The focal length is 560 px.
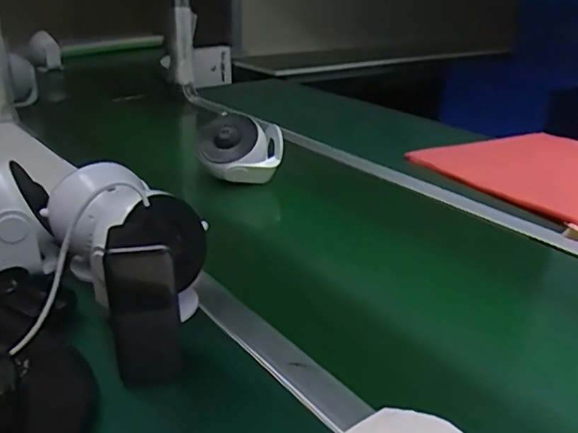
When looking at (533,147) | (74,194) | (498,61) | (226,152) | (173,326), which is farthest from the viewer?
(498,61)

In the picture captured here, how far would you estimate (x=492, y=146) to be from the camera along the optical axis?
3.652ft

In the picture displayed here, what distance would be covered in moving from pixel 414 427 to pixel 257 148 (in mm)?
553

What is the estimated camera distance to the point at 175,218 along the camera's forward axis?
51.8 centimetres

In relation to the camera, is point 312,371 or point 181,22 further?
point 181,22

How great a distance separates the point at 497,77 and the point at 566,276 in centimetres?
123.4

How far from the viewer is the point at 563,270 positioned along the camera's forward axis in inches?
45.12

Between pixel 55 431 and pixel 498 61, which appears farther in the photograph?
pixel 498 61

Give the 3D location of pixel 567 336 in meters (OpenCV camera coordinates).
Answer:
(0.576, 0.249, 1.165)

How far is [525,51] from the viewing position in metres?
2.107

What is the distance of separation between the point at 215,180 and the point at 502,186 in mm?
531

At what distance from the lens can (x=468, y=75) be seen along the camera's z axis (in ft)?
7.168

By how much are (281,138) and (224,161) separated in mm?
114

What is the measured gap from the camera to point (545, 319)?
117.6cm

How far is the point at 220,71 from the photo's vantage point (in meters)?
1.929

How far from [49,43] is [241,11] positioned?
2.194 ft

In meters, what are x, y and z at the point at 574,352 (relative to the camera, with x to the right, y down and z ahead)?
(0.588, 0.281, 1.160)

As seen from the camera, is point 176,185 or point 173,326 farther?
point 176,185

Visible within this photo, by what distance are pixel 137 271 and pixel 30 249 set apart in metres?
0.248

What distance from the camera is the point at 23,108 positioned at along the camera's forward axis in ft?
4.419

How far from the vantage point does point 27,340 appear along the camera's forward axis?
0.454m

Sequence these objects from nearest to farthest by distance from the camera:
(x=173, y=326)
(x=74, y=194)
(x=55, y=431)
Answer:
(x=55, y=431)
(x=173, y=326)
(x=74, y=194)

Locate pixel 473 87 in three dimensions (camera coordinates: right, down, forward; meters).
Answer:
(0.717, -0.502, 2.188)
